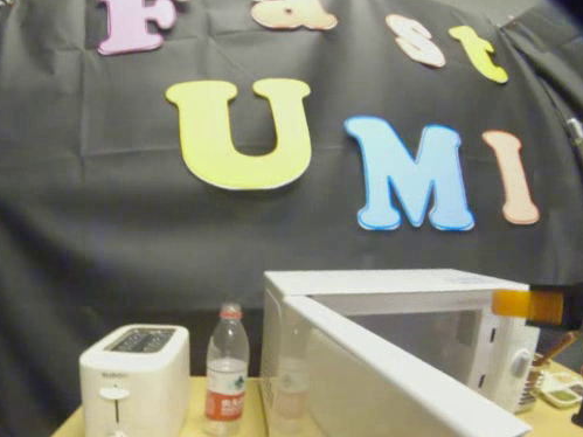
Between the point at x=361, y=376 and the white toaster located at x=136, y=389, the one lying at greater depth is the white toaster located at x=136, y=389.
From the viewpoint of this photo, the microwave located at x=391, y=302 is 482 mm away.
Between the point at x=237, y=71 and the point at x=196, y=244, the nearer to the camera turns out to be the point at x=196, y=244.
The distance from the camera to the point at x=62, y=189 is 736 mm.
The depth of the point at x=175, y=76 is 897 mm.
